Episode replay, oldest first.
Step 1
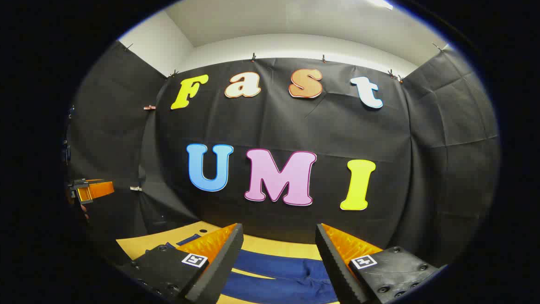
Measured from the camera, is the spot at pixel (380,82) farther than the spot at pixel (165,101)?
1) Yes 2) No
2

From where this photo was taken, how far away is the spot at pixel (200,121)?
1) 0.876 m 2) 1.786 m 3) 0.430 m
1

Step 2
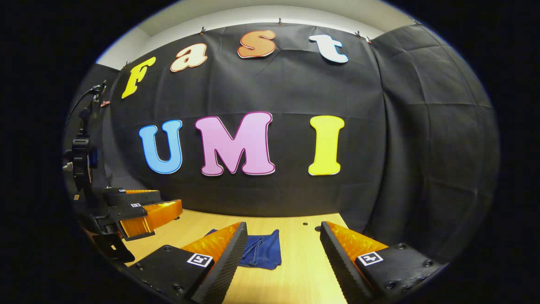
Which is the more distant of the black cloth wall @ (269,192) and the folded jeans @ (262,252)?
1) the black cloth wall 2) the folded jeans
1

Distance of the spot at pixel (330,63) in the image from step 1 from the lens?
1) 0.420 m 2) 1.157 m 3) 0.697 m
3

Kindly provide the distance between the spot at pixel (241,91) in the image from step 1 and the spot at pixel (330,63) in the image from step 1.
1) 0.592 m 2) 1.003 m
1

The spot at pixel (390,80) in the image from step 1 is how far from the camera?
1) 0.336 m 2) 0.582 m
2

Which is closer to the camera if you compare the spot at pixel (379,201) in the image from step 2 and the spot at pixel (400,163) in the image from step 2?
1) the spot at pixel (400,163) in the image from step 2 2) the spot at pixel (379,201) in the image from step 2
1

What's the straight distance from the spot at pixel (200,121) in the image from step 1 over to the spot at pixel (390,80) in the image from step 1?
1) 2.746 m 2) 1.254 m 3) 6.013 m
2

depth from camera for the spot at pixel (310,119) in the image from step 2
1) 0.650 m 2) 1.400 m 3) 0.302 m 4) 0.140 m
1

